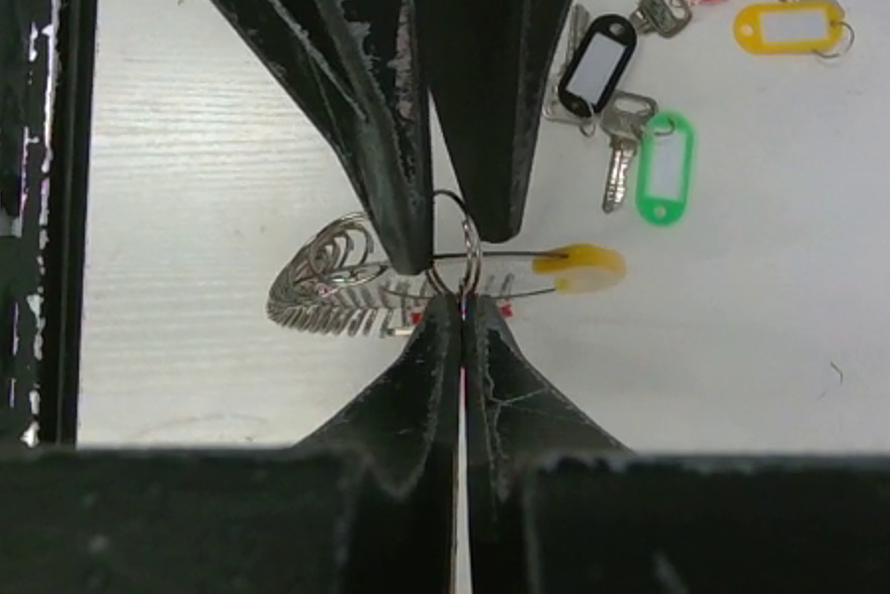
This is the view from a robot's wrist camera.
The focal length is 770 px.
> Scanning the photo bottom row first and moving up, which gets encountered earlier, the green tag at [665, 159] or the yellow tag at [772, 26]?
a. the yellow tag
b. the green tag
b. the green tag
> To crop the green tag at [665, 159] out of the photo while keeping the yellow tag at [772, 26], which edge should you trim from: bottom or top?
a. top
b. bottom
b. bottom
